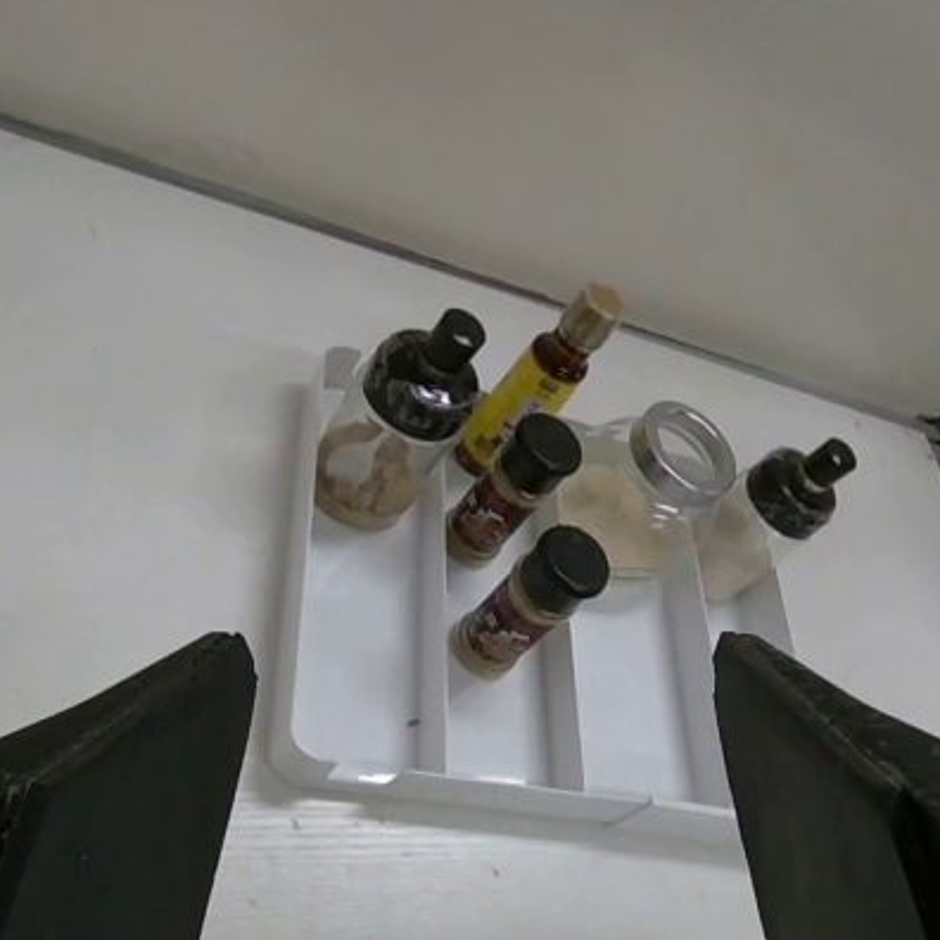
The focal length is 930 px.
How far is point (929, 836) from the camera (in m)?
0.074
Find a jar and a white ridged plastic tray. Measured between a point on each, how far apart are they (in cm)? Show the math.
Jar: pixel (656, 466), depth ≈ 53.6 cm
White ridged plastic tray: pixel (596, 732), depth ≈ 54.7 cm
Gap in the image plane ≈ 15.9 cm
Depth gap = 54.7 - 53.6 = 1.1 cm
Distance = √(gap in the image plane² + depth gap²) = √(15.9² + 1.1²) = 15.9 cm
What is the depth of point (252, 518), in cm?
50.7
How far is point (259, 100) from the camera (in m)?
0.591
